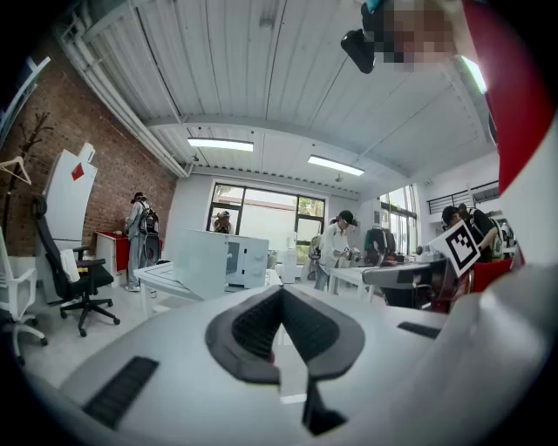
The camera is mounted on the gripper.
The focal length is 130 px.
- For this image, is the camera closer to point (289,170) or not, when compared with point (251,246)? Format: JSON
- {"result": false}
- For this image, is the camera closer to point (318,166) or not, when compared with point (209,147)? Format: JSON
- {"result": false}
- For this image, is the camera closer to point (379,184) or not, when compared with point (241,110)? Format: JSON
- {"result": false}
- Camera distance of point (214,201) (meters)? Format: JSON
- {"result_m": 3.53}
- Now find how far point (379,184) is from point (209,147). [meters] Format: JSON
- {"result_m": 4.50}
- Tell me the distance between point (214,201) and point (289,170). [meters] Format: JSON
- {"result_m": 2.27}
